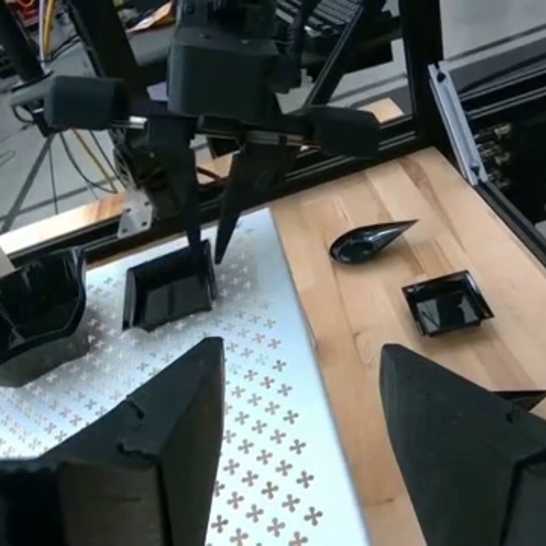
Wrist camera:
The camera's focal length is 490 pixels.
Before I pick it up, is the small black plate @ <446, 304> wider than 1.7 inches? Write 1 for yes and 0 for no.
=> 1
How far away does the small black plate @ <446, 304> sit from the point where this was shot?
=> Maybe 16.9 inches.
